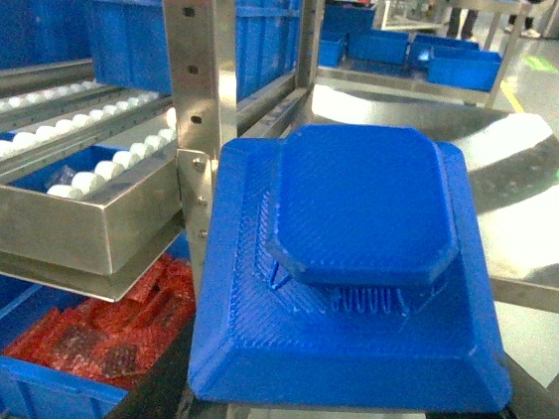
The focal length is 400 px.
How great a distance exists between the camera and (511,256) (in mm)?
502

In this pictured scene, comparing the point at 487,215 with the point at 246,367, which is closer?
the point at 246,367

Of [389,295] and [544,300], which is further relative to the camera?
[544,300]

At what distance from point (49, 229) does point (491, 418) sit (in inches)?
14.29

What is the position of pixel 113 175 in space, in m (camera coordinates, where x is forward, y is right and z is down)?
(0.462, -0.188, -0.039)

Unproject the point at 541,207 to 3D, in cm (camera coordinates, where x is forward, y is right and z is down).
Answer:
(60.5, 40.6, -0.4)

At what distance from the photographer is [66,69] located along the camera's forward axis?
0.881 metres

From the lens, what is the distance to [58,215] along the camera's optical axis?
0.336 meters

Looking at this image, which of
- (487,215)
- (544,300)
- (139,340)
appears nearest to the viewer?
(544,300)

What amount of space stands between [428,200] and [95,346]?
33.44 inches

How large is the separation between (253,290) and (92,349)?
82.6 centimetres

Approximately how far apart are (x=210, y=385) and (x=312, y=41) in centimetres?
99.9

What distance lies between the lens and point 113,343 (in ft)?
2.580

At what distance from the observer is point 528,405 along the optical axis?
60mm

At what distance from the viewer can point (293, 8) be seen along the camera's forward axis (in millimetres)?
1005

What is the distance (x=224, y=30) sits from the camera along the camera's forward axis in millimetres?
370

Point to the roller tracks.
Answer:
[56, 162]

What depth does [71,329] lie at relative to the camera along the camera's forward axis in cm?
80.0
